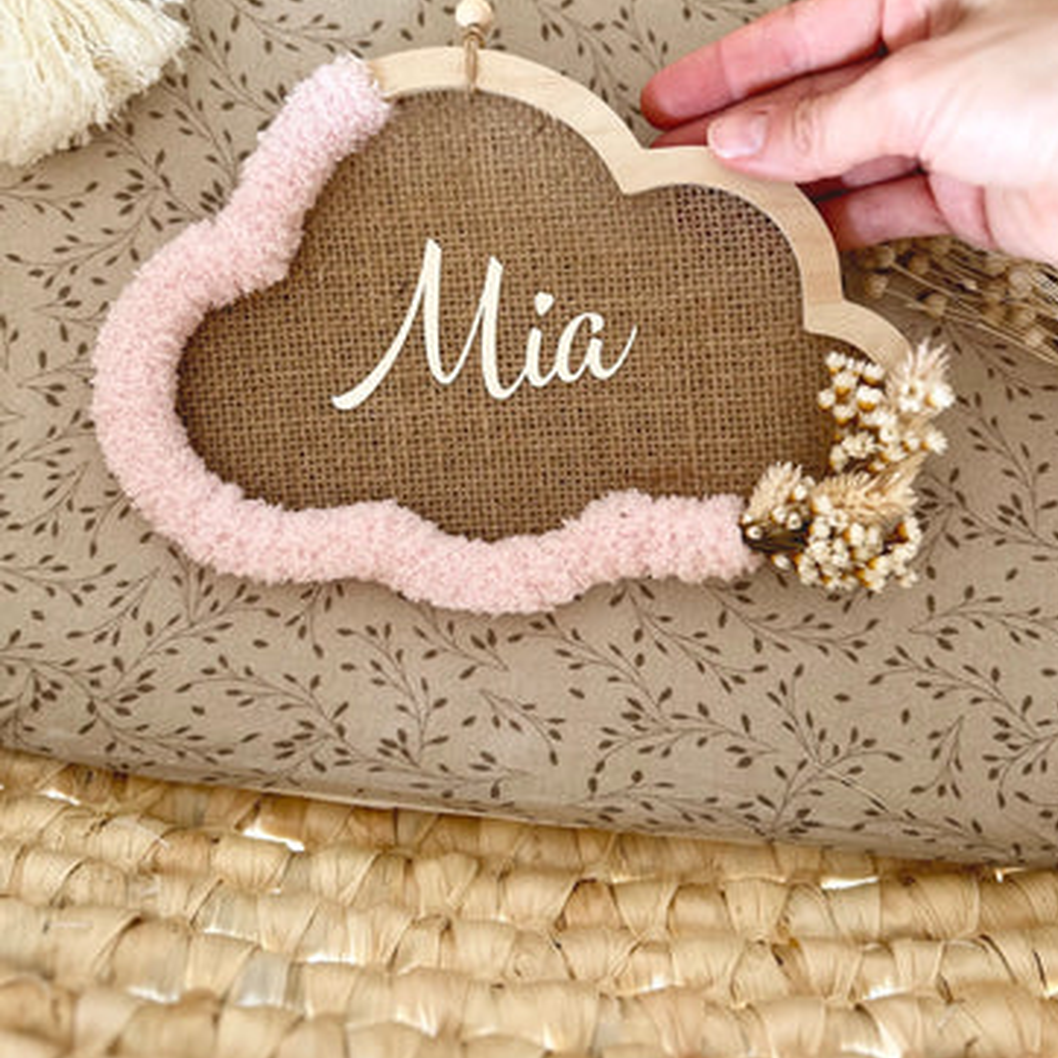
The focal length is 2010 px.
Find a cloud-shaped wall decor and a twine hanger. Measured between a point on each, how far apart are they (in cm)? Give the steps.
Cloud-shaped wall decor: pixel (474, 346), depth ≈ 60.3 cm
Twine hanger: pixel (472, 1), depth ≈ 58.2 cm
Difference across the image ≈ 10.0 cm
Depth difference = 60.3 − 58.2 = 2.1 cm
Straight-line distance = √(difference across the image² + depth difference²) = √(10.0² + 2.1²) = 10.2 cm
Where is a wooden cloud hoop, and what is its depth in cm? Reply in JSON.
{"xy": [387, 521], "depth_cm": 59.7}
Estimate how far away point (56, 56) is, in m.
0.601
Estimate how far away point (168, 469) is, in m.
0.594
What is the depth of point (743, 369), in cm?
60.2
